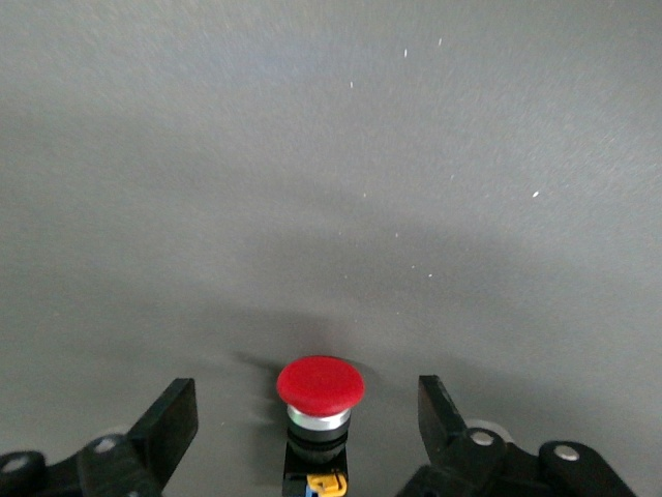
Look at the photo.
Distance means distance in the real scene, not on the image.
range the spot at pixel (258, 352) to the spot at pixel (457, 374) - 10.0 cm
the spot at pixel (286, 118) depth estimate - 16.6 cm
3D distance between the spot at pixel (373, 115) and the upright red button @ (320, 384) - 11.8 cm
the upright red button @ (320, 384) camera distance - 17.7 cm
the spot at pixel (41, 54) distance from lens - 15.7 cm
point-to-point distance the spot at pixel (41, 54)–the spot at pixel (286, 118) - 9.8 cm
